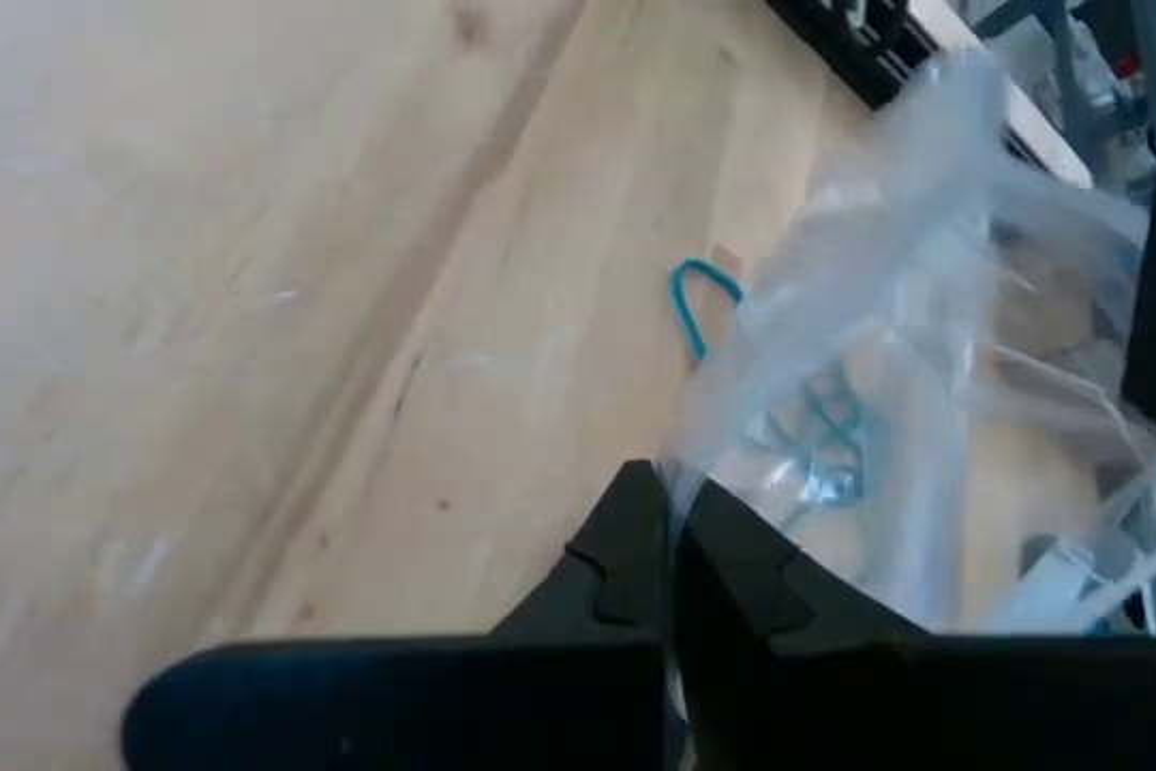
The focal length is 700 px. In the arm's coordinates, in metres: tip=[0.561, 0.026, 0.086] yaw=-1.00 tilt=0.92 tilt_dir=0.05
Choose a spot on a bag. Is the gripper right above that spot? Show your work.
Bag: at (906, 416)
Where the gripper would land: (446, 570)
Offset right in the picture ≈ 0.219 m
Offset up in the picture ≈ 0.086 m
Picture right, in the arm's axes = (cos(yaw), sin(yaw)) = (cos(-1.00), sin(-1.00)) = (0.540, -0.841)
Picture up, in the arm's axes = (-sin(yaw), cos(yaw)) = (0.841, 0.540)
Move = offset right × picture right + offset up × picture up = 0.219 × (0.540, -0.841) + 0.086 × (0.841, 0.540) = (0.191, -0.138) m
Target = tip + move = (0.561, 0.026) + (0.191, -0.138) = (0.752, -0.112) m
Length of the move = √(0.191² + (-0.138)²) = 0.236 m
Lined up (within 0.02 m)? 0.236 ≥ 0.02, so no
